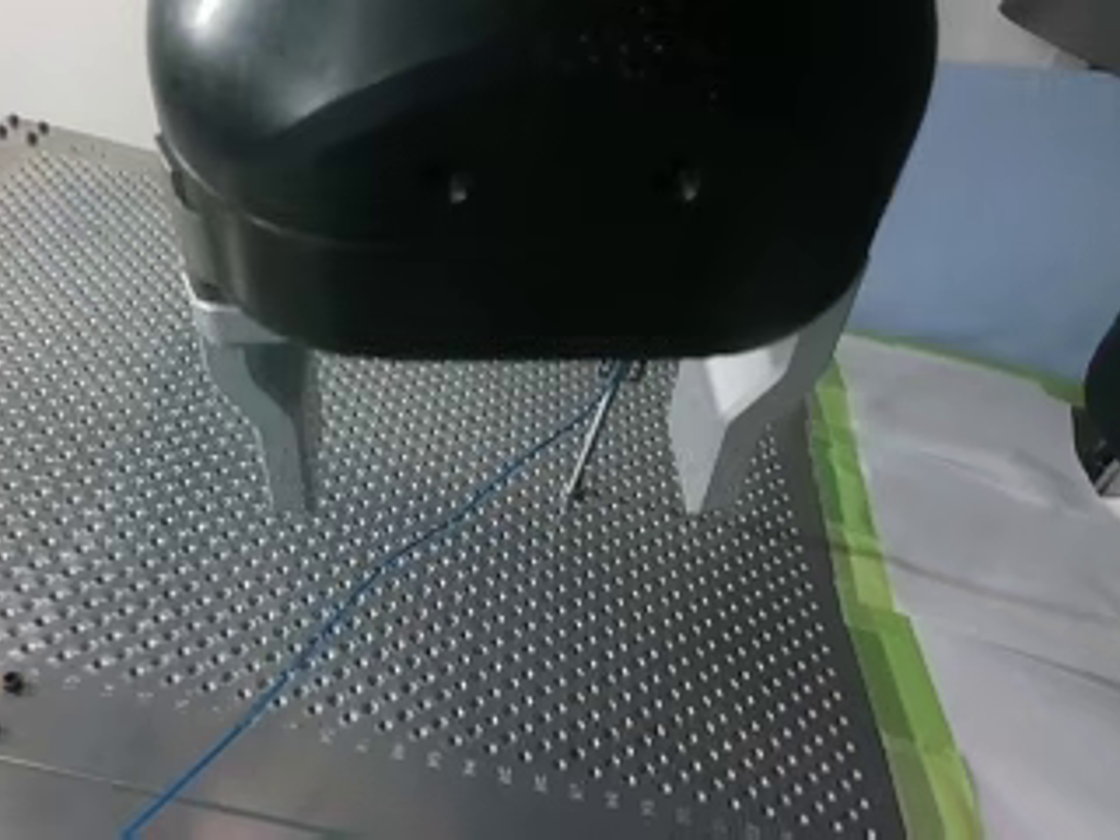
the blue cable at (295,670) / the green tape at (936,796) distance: 0.39 m
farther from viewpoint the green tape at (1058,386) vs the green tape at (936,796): the green tape at (1058,386)
